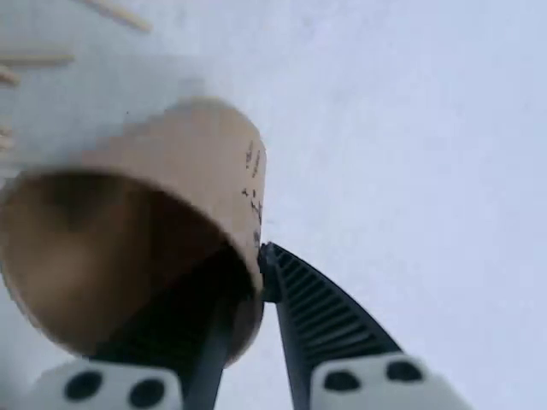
Input: At what distance from the camera does the spot at (526, 225) appear?
A) 0.844 meters
B) 1.491 meters
C) 0.270 meters
D) 0.478 meters
Output: C
Input: From the camera, how far is the spot at (61, 131)?
A) 0.287 meters
B) 0.171 meters
C) 0.102 meters
Output: B
Input: From where this photo was taken, how far away is the spot at (20, 70)?
A) 0.342 meters
B) 0.162 meters
Output: B
Input: Estimate the distance between the camera and the spot at (198, 389).
A) 0.082 meters
B) 0.169 meters
C) 0.117 meters
D) 0.057 meters
Output: A
